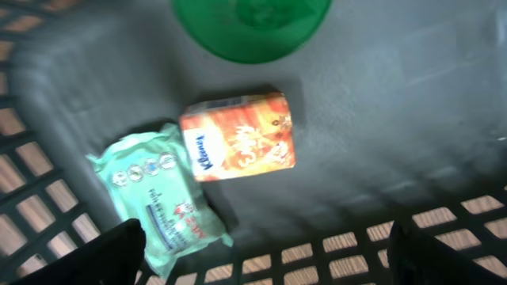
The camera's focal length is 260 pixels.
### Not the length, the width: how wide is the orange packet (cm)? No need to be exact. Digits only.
8

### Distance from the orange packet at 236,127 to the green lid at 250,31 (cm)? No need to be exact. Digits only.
7

